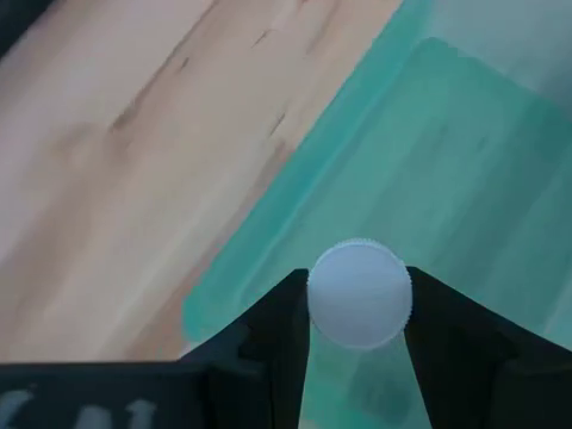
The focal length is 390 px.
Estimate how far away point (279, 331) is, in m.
0.069
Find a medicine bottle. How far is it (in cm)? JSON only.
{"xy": [359, 293], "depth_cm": 9.1}
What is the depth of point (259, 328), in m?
0.070
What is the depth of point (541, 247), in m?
0.247
